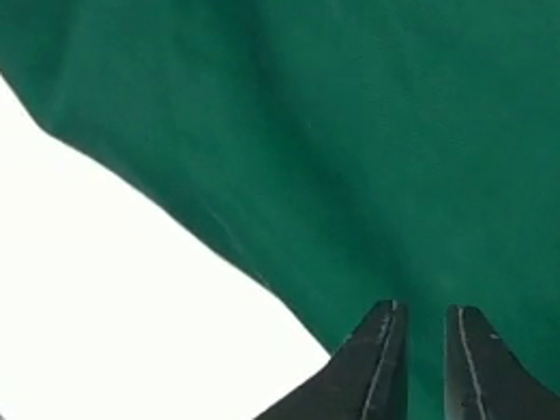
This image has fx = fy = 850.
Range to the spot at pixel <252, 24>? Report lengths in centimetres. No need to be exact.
Close to 28 centimetres.

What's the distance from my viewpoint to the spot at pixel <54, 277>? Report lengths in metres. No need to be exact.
Looks like 0.37 metres.

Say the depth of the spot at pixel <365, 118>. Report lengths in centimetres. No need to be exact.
Looks like 25 centimetres.

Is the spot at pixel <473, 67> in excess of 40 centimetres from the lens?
Nope.

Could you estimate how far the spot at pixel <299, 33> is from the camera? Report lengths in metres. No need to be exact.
About 0.27 metres.

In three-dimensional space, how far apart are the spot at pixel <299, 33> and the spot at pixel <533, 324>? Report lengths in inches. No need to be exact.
5 inches or so.

